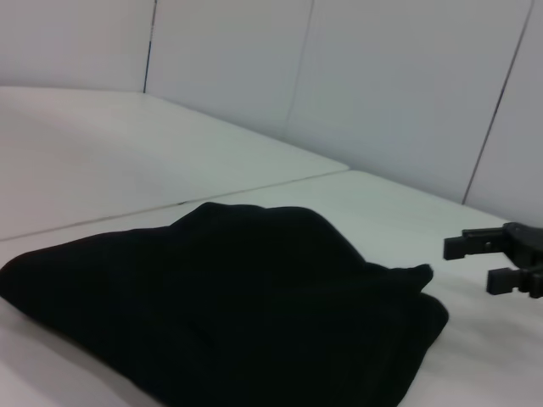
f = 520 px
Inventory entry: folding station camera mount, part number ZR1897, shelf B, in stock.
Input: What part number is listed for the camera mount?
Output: ZR1897
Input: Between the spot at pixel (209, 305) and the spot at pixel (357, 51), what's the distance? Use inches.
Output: Roughly 25.9 inches.
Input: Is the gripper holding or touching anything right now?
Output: No, the gripper's jaws at the right edge are open and empty.
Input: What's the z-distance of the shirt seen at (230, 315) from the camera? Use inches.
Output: Roughly 13.9 inches.
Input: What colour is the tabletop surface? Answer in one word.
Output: White
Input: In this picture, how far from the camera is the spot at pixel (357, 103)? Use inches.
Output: Roughly 35.7 inches.
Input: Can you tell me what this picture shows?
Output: A dark, crumpled piece of what looks like fabric lies on a white surface in front of pale wall panels, with black gripper jaws at the right edge.
